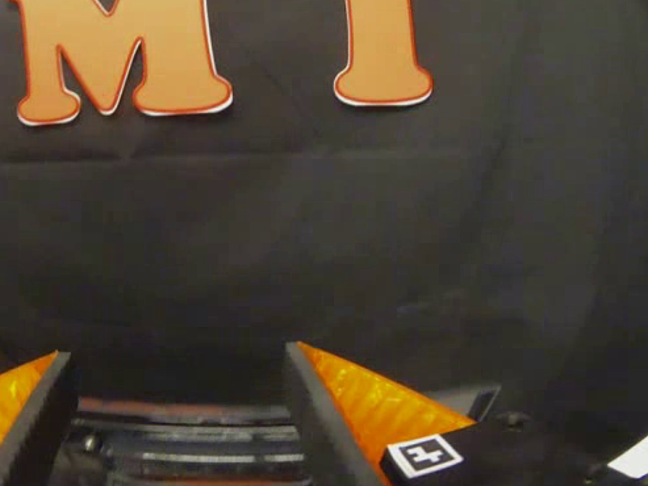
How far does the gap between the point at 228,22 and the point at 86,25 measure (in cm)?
23.8

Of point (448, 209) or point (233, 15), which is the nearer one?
point (233, 15)

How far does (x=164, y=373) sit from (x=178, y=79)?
0.683 m

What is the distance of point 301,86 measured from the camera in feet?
2.017

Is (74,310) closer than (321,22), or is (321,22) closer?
(321,22)

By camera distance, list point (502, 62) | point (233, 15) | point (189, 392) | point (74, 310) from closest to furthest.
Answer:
point (233, 15), point (502, 62), point (74, 310), point (189, 392)

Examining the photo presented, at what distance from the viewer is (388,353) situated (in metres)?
0.858

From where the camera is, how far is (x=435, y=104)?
655 millimetres

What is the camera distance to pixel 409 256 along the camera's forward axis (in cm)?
76.3

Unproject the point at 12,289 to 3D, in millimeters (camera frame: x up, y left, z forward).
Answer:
(-143, 641, 721)

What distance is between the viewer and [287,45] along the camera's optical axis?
1.917ft

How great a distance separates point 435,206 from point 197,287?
0.452m

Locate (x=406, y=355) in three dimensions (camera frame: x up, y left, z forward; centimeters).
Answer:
(-27.3, -19.2, 86.7)

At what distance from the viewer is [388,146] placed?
2.209 ft

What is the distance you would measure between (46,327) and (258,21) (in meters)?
0.827

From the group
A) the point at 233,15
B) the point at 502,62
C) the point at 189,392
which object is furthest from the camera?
the point at 189,392

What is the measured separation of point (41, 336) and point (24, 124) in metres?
0.557

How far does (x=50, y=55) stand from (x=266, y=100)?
37.7cm

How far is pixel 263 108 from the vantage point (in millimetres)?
621

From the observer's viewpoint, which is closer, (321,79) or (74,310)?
(321,79)

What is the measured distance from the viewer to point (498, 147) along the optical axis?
0.701 m

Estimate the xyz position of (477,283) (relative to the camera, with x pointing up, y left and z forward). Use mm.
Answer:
(-100, -317, 812)

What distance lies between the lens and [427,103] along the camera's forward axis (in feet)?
2.143
